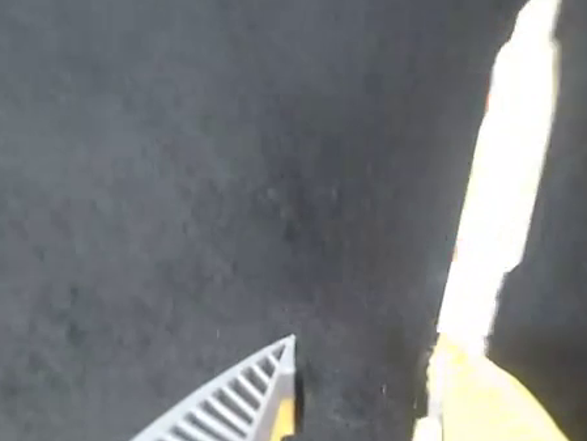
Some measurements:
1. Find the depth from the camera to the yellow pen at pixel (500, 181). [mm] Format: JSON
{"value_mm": 147}
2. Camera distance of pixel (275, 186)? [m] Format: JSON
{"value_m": 0.155}
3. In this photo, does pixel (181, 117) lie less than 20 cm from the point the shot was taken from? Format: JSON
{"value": true}
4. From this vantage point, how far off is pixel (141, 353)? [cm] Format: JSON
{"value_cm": 16.5}
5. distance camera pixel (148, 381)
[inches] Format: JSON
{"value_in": 6.5}
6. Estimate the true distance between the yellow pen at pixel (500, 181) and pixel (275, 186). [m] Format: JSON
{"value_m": 0.058}
